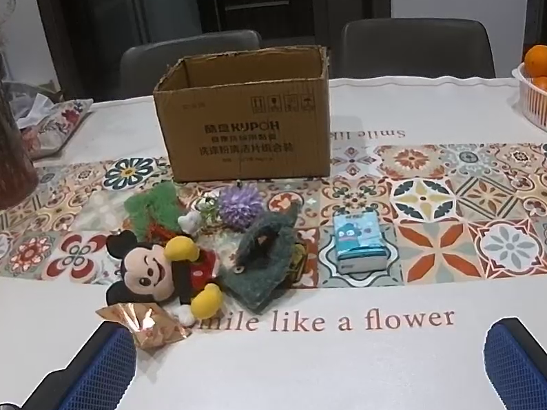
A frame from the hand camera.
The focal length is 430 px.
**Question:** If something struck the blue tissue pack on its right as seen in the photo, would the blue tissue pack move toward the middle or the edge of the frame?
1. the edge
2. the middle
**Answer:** 2.

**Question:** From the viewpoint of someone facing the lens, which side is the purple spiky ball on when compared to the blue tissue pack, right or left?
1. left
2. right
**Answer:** 2.

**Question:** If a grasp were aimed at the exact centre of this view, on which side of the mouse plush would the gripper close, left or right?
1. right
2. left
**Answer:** 1.

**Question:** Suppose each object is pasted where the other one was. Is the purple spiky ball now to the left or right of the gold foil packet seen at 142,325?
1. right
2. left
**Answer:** 2.

